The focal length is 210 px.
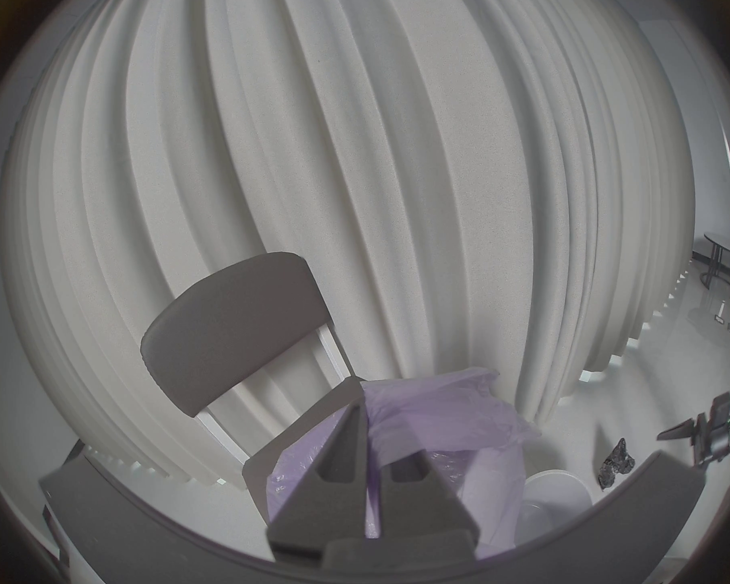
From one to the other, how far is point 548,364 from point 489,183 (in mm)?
494

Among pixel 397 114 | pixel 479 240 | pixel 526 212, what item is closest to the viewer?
pixel 397 114

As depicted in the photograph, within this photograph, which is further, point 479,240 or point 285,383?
point 285,383

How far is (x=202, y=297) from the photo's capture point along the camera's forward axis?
1.052ft

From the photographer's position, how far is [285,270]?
1.405ft

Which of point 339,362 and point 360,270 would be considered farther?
point 339,362

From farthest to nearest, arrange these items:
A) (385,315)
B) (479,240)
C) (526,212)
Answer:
(385,315) > (479,240) > (526,212)

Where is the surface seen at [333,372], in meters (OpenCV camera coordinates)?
(-0.091, 0.235, 0.585)

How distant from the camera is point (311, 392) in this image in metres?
0.558

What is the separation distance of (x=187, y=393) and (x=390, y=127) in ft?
1.802

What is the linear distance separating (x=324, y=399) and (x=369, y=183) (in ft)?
1.625

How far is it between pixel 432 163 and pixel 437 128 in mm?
87

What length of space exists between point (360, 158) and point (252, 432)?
0.762 meters

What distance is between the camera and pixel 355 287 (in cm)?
42.1

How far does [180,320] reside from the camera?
0.290 m

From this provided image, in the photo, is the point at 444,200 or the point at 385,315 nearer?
the point at 444,200

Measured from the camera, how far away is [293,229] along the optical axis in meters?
0.408

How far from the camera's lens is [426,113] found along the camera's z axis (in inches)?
11.26

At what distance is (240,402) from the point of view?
20.07 inches

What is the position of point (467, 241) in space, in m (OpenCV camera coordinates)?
(0.202, -0.099, 0.380)

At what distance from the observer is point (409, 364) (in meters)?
0.477

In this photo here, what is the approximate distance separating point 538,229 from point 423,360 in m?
0.367

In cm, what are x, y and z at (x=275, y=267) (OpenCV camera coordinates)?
(-18.7, -5.1, 41.7)
